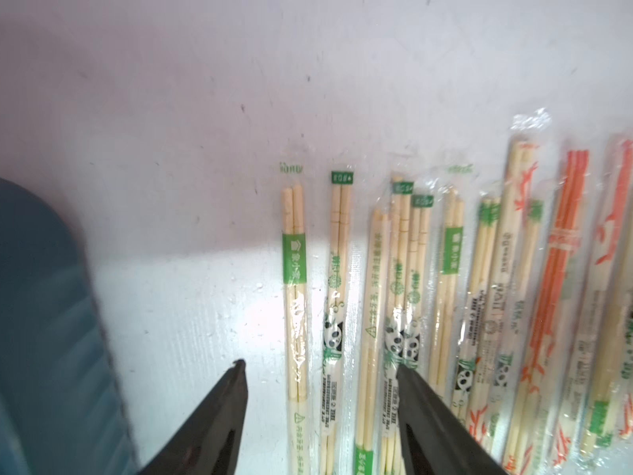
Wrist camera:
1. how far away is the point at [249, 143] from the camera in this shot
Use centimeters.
Approx. 13.1 cm.
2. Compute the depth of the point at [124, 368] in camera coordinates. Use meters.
Approx. 0.149 m.
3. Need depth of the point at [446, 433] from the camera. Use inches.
Approx. 2.5 in.
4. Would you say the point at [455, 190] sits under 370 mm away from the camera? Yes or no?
Yes.
